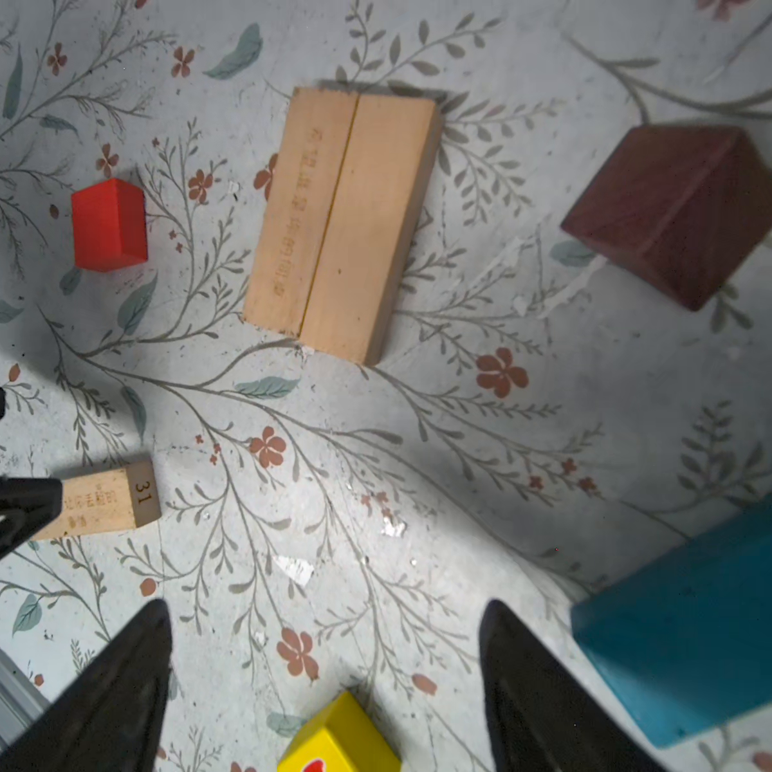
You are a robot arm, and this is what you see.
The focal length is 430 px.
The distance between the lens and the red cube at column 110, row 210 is 0.18m.
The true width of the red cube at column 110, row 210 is 0.03m.
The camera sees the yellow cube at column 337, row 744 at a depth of 0.14m.
